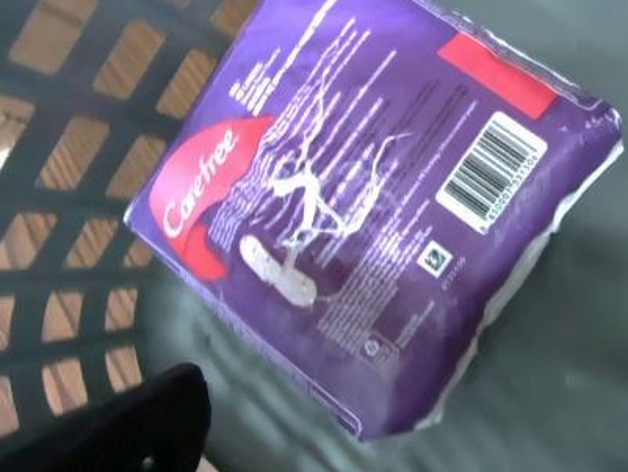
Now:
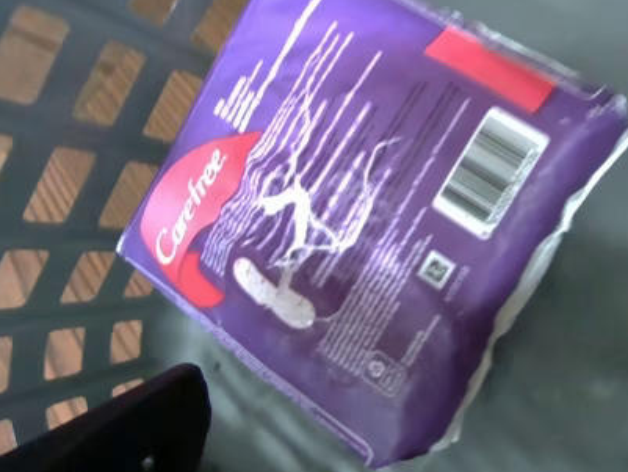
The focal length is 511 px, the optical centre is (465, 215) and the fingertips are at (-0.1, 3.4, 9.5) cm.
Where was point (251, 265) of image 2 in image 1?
[258, 243]
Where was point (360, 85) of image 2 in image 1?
[374, 80]
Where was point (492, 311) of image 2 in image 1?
[483, 300]
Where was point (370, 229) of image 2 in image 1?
[374, 217]
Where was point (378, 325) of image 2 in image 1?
[376, 307]
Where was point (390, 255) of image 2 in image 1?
[392, 242]
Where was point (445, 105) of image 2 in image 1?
[453, 106]
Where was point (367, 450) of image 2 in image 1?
[356, 424]
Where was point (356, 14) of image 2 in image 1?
[374, 12]
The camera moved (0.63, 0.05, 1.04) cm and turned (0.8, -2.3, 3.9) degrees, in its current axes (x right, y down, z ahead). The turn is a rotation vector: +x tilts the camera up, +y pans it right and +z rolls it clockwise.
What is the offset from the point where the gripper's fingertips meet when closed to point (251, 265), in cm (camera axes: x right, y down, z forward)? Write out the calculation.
Match in image 1: (258, 243)
Lens distortion: small
Corrected for the turn = (258, 243) rotated by (-0.8, 2.3, -3.9) degrees = (284, 263)
Parallax in x = 284 - 251 = 33 px
Pixels from centre = 284 - 465 = -181 px
Depth = (focal length * move right - pixels from centre * move ahead) / parallax = (511 * 0.63 - (-181) * 1.04) / 33 = (321.93 - (-188.24)) / 33 = 510.17 / 33 = 15.5 cm
Right of the camera = (x - centre x) * depth / focal length = (251 - 465) * 15.5 / 511 = -6.5 cm
Down from the camera = (y - centre y) * depth / focal length = (265 - 215) * 15.5 / 511 = 1.5 cm
From the fingertips = (right, down, depth) - fingertips = (-6.5, 1.5, 15.5) - (-0.1, 3.4, 9.5) = (-6.4, -1.9, 6.0) cm
Would closing now pinch that exact spot? no
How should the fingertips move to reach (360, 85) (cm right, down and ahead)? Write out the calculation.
Match in image 1: (374, 80)
Lens distortion: small
Corrected for the turn = (374, 80) rotated by (-0.8, 2.3, -3.9) degrees = (387, 94)
Parallax in x = 387 - 360 = 27 px
Pixels from centre = 387 - 465 = -78 px
Depth = (focal length * move right - pixels from centre * move ahead) / parallax = (511 * 0.63 - (-78) * 1.04) / 27 = (321.93 - (-81.12)) / 27 = 403.05 / 27 = 14.9 cm
Right of the camera = (x - centre x) * depth / focal length = (360 - 465) * 14.9 / 511 = -3.1 cm
Down from the camera = (y - centre y) * depth / focal length = (85 - 215) * 14.9 / 511 = -3.8 cm
From the fingertips = (right, down, depth) - fingertips = (-3.1, -3.8, 14.9) - (-0.1, 3.4, 9.5) = (-3.0, -7.2, 5.4) cm
Would closing now pinch that exact spot? no
